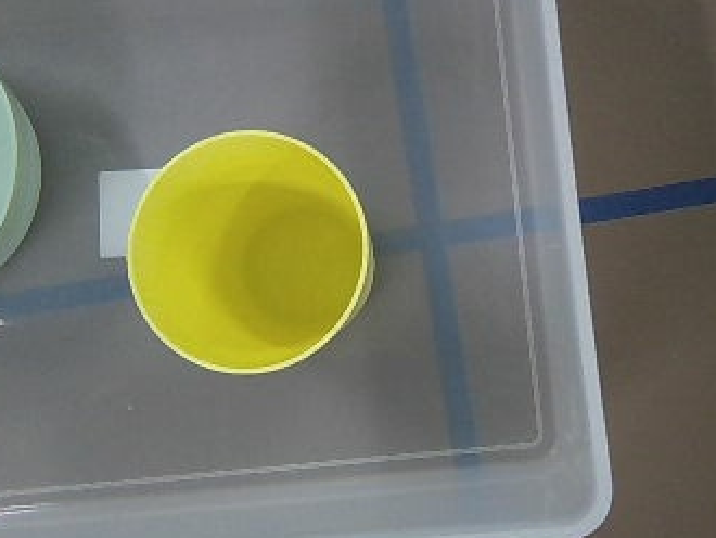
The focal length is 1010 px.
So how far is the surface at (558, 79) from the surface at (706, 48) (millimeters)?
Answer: 123 mm
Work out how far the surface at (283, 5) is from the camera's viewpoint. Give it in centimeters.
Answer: 41.1 cm
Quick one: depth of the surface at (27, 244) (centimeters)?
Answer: 42.2 cm
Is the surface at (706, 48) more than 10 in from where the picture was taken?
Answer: Yes
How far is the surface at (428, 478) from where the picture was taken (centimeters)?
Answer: 38.3 cm
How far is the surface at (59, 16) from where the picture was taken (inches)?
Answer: 16.7 in
